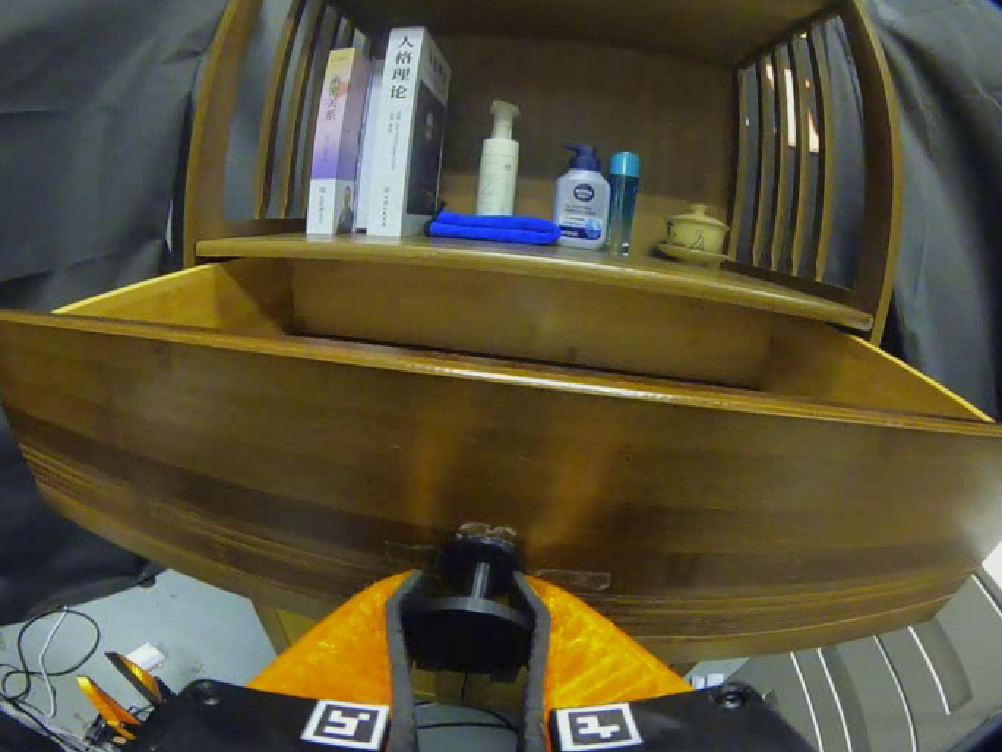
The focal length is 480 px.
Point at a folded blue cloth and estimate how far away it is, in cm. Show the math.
Pixel: (495, 228)
Opposite edges: (429, 224), (561, 233)
Size in pixels = √((561 - 429)² + (233 - 224)²) = 132 px
True size ≈ 13.5 cm
Depth = focal length · true size / size in pixels = 480 · 13.5 / 132 = 49.1 cm
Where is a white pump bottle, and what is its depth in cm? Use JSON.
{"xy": [498, 160], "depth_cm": 49.9}
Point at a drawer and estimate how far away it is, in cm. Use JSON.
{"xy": [499, 460], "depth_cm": 12.5}
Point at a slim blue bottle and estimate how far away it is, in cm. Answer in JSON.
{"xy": [623, 196], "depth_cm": 49.7}
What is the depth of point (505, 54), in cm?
51.2
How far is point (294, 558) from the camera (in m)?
0.151
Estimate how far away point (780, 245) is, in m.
0.427
